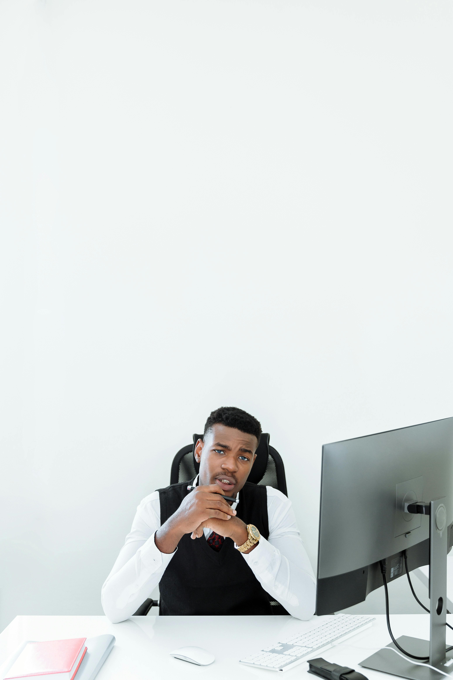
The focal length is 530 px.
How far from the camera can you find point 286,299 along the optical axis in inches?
95.2

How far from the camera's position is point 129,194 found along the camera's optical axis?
241 centimetres

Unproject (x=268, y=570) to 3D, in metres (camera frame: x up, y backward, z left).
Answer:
(-0.63, -1.43, -0.12)

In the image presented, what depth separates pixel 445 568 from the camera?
122 cm

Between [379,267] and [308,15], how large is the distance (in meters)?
1.22

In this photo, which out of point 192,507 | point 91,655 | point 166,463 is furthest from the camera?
point 166,463

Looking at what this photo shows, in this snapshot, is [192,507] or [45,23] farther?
[45,23]

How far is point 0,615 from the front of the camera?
2.30 meters

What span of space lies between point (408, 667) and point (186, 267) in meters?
1.74

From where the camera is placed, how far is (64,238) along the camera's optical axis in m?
2.38

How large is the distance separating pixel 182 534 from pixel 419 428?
67cm

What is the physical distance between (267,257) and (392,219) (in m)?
0.62

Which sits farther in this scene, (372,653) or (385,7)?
(385,7)

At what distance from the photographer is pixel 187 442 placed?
93.1 inches

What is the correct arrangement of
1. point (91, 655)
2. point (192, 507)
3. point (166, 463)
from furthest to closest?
point (166, 463) > point (192, 507) > point (91, 655)

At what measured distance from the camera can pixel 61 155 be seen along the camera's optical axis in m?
2.40

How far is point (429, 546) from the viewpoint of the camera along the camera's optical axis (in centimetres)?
120

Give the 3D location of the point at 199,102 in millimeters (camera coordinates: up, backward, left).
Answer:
(1100, -2436, 126)

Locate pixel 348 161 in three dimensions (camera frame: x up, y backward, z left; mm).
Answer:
(833, -2451, -570)

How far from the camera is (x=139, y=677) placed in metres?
1.11

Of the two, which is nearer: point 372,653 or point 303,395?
point 372,653

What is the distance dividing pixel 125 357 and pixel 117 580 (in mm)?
1119

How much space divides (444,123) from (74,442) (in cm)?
224
